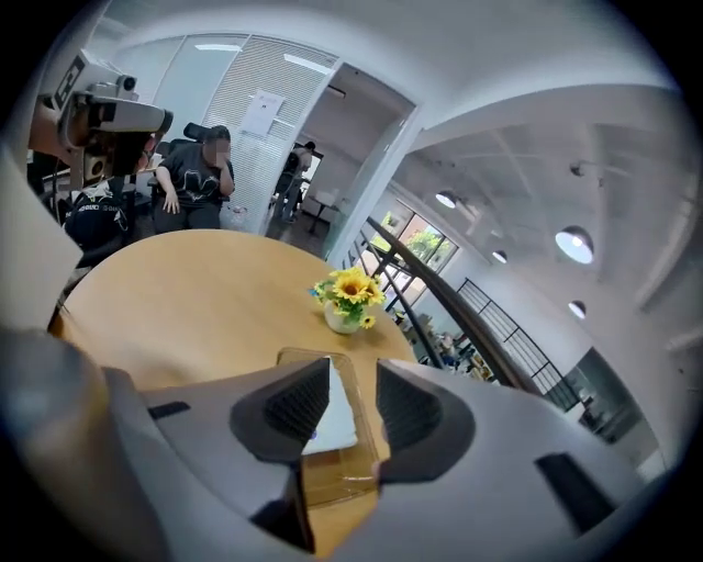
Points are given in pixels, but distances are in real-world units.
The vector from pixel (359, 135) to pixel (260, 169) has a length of 297.1 centimeters.
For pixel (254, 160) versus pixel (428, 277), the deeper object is pixel (254, 160).
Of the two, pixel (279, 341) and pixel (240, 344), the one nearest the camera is pixel (240, 344).
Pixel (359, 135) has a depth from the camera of 299.4 centimeters.
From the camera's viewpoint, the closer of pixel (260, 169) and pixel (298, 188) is pixel (260, 169).
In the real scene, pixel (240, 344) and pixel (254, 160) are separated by 164.5 centimeters, point to point.
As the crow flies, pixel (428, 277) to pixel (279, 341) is 68.7 centimeters.
